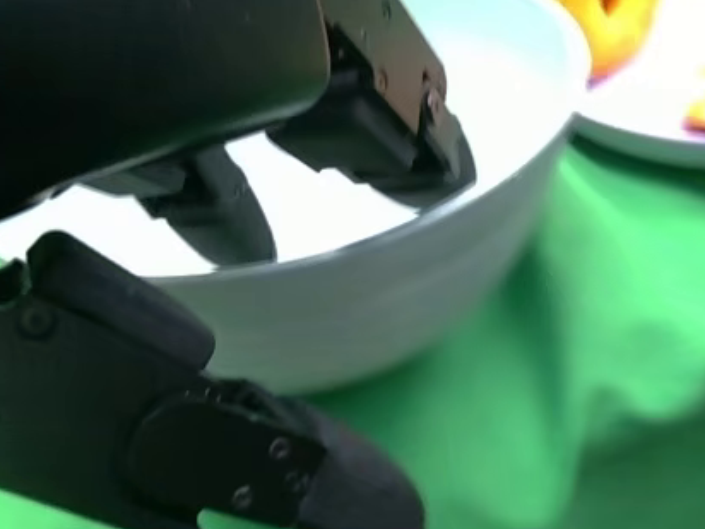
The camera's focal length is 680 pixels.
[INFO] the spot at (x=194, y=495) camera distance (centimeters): 11
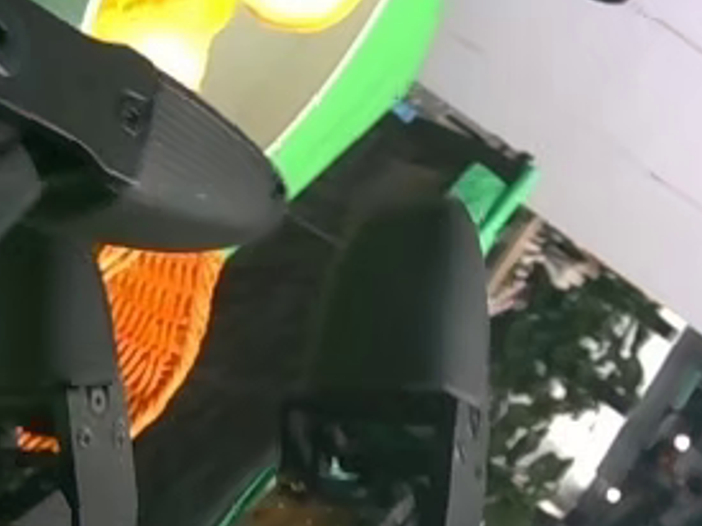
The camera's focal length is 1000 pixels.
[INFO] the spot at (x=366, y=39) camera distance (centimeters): 75
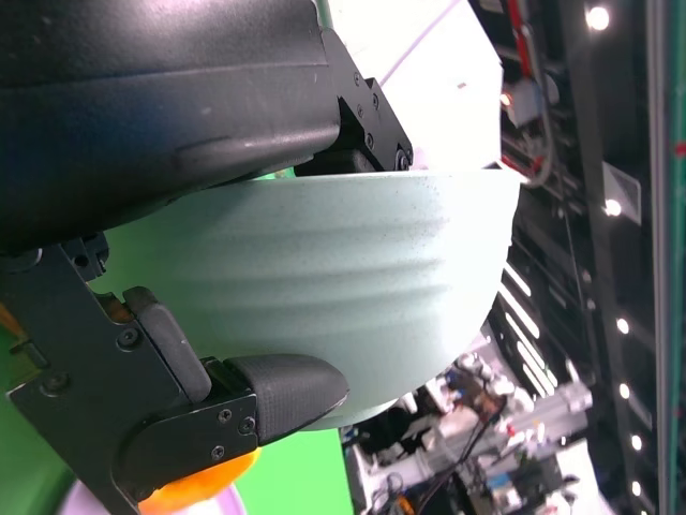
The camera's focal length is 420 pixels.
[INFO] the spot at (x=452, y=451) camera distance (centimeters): 259
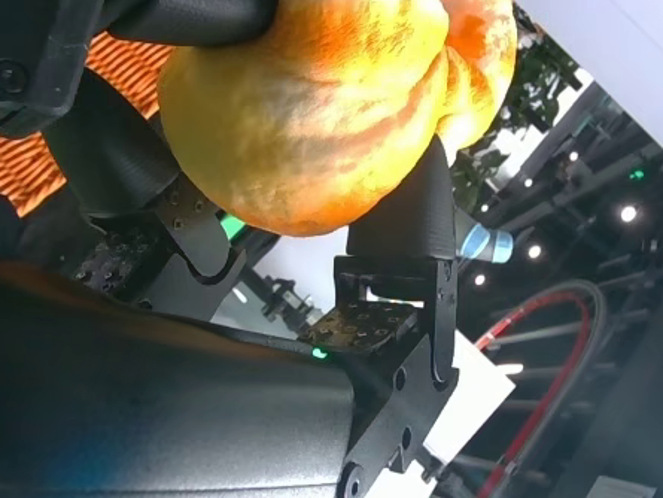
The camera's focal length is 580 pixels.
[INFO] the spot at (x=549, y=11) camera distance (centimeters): 256
